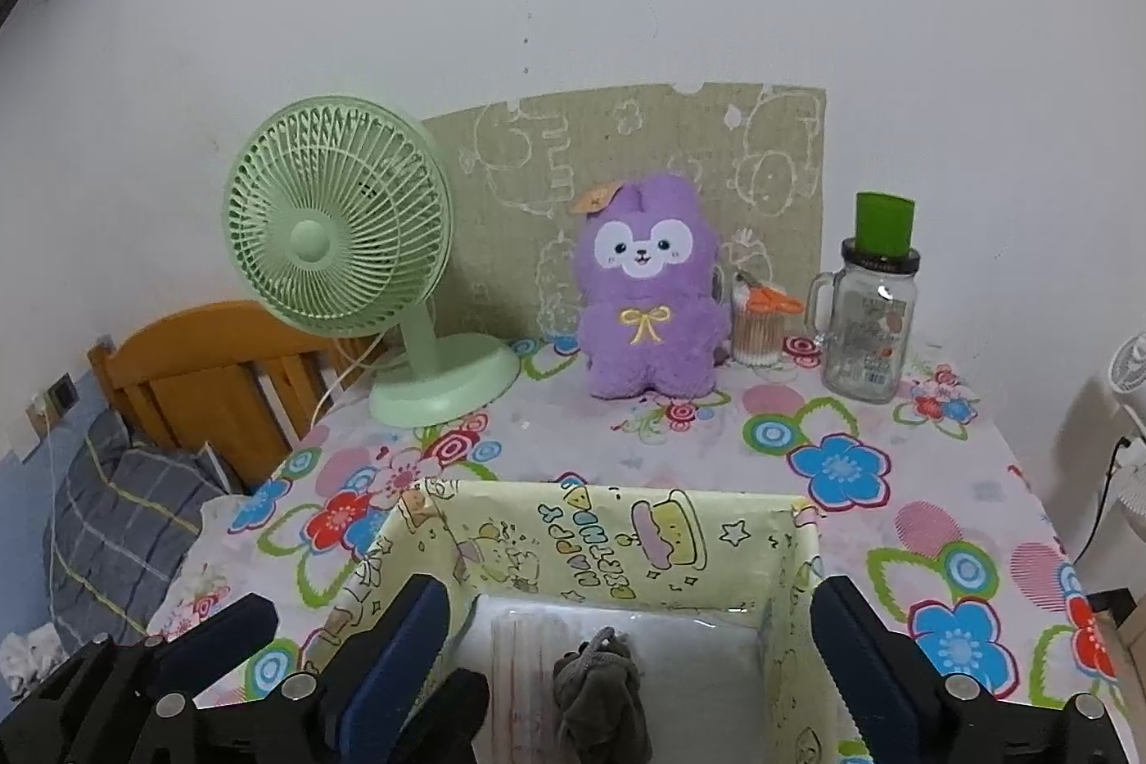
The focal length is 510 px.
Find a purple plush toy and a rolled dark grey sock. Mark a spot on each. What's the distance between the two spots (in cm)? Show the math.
Purple plush toy: at (650, 300), depth: about 42.7 cm
Rolled dark grey sock: at (601, 713), depth: about 17.7 cm
Gap in the image plane: about 23.2 cm
Depth gap = 42.7 - 17.7 = 25.0 cm
Total distance = sqrt(gap in the image plane^2 + depth gap^2) = sqrt(23.2^2 + 25.0^2) = 34.1 cm
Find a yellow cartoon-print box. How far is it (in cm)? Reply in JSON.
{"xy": [615, 536], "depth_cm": 23.6}
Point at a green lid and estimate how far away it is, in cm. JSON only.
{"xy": [884, 225], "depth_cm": 34.3}
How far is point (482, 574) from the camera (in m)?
0.271
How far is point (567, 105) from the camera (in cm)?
42.8
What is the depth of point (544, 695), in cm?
23.8
